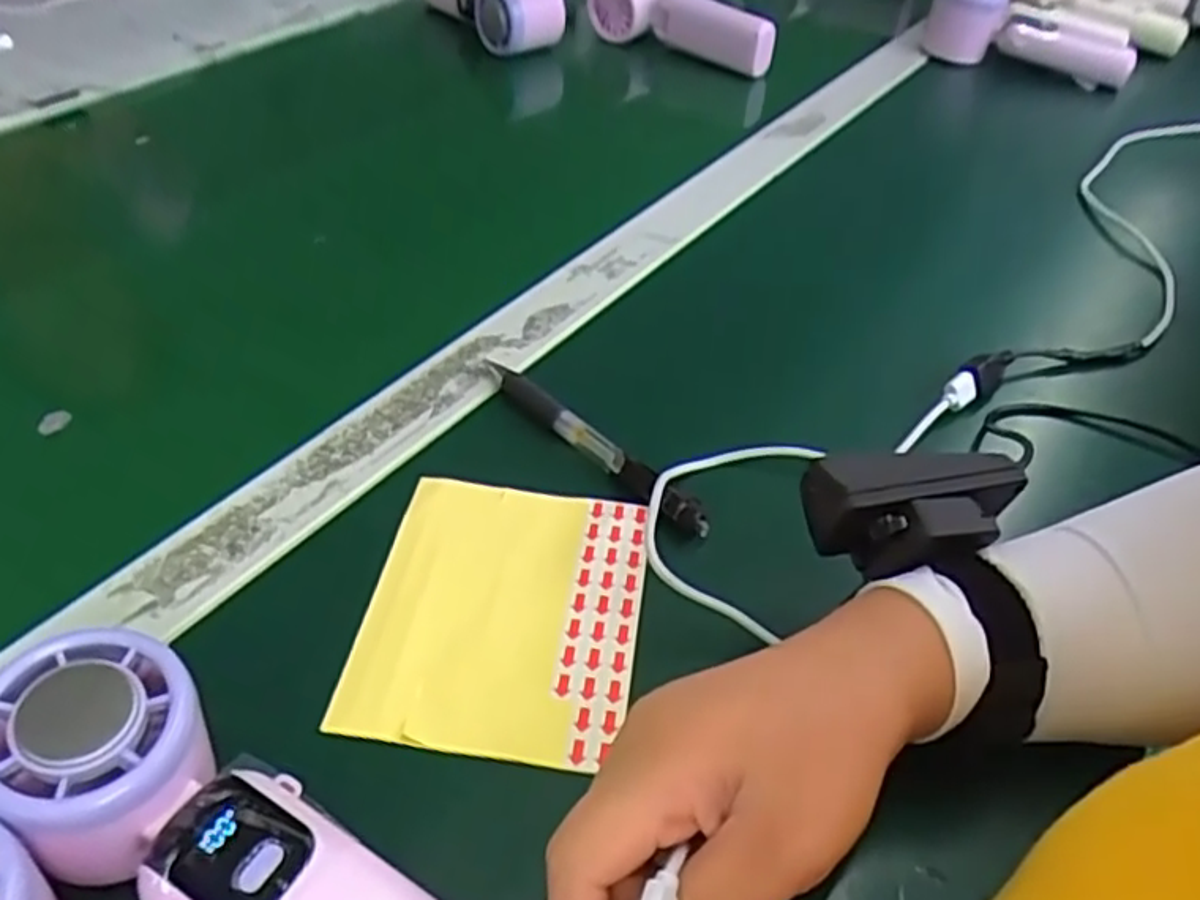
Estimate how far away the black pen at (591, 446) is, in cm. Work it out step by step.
Opposite edges: (488, 367), (708, 532)
Physical span across the line of sight ≈ 12.1 cm
Apparent span = sqrt((708 - 488)^2 + (532 - 367)^2) = 275 px
Focal length ≈ 910 px
Depth = focal length * physical span / apparent span = 910 * 12.1 / 275 = 40.0 cm
